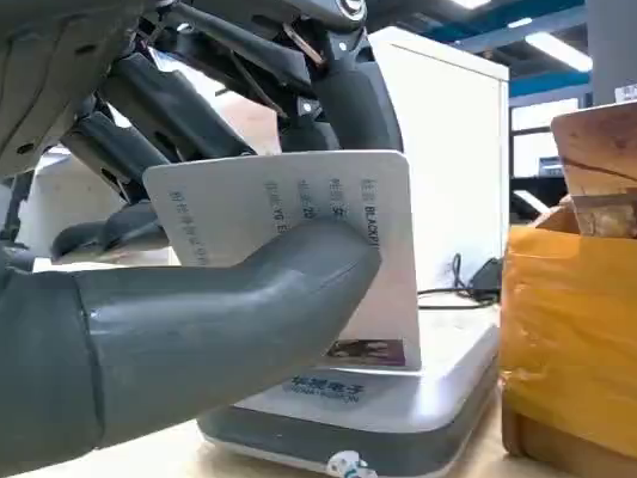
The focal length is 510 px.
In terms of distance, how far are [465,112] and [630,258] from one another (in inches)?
15.35

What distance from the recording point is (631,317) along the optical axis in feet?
0.414

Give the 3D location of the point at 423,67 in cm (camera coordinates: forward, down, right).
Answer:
(45.7, -15.3, 9.4)

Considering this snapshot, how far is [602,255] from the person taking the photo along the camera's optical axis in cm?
13.3

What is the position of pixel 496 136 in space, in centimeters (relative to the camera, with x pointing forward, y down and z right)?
(52.0, -10.4, 18.2)

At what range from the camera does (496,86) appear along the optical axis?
0.520m

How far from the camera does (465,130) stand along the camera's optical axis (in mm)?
491

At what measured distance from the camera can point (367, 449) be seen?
0.453 ft

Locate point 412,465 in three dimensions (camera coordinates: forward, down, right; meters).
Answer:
(0.135, 0.061, 0.025)

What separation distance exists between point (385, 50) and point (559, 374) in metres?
0.349

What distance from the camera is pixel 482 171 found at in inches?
19.88

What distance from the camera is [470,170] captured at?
1.618ft

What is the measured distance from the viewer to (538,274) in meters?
0.145

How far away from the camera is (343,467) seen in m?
0.141

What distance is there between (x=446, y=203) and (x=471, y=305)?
0.111 m

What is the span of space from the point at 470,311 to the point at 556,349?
0.810 feet
